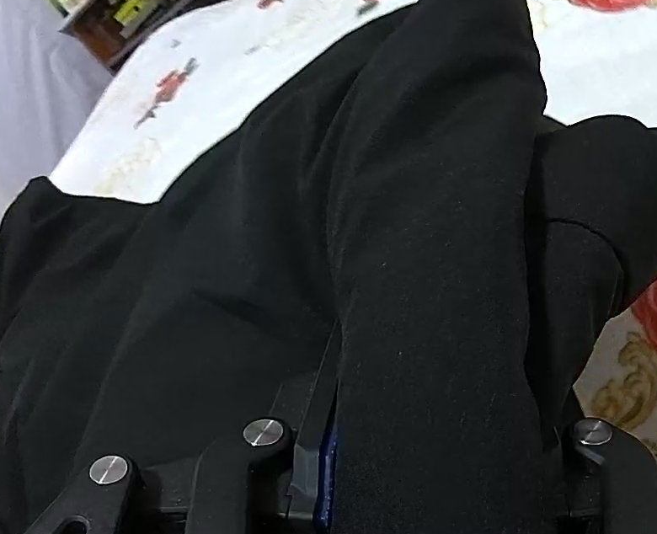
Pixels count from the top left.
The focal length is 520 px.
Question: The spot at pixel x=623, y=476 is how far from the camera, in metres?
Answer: 0.065 metres

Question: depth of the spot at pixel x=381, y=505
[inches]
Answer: 2.7 inches

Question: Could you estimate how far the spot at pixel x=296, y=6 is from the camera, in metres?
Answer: 0.789 metres

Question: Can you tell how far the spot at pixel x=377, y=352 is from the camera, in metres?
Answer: 0.086 metres

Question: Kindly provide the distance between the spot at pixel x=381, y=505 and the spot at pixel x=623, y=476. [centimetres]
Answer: 3.6 centimetres

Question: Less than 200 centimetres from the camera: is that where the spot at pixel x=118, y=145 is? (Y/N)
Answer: Y

